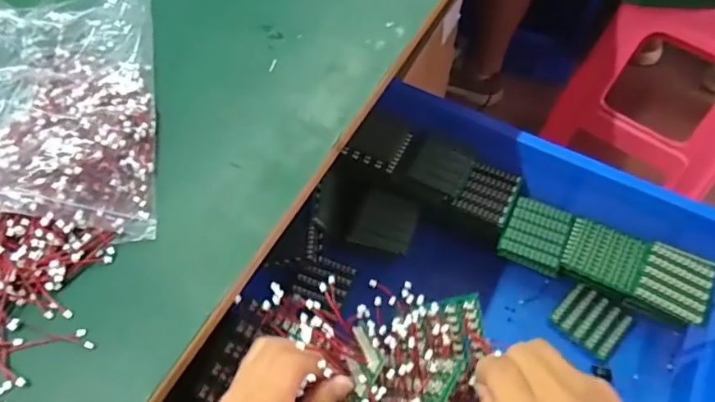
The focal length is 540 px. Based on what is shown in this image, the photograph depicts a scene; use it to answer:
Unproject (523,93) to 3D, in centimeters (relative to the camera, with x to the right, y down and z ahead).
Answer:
(43.0, -27.9, 139.4)

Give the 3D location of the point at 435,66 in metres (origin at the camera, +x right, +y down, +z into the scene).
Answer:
(0.160, -0.275, 1.103)

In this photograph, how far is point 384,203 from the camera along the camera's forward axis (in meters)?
0.761

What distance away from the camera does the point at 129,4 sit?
49.1cm

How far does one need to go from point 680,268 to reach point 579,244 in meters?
0.119

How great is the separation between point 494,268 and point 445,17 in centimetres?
52.0

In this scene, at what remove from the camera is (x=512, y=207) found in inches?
29.40

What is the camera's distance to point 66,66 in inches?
17.91

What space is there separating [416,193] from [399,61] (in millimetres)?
298

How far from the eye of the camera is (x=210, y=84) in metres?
0.453

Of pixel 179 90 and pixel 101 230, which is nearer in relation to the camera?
pixel 101 230

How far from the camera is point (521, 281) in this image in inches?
29.97

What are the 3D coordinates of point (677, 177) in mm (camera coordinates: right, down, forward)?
(664, -48, 1117)

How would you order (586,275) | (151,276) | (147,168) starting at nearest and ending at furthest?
(151,276) < (147,168) < (586,275)

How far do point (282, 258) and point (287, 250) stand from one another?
0.040 feet

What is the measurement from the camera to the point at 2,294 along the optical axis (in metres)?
0.353

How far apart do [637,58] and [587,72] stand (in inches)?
18.40

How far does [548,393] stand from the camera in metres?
0.321

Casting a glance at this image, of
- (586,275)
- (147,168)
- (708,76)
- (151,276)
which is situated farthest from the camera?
(708,76)

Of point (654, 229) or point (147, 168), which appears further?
point (654, 229)

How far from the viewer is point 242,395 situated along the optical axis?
0.323 meters

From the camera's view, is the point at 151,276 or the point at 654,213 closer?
the point at 151,276

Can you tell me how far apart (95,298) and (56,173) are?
93 mm
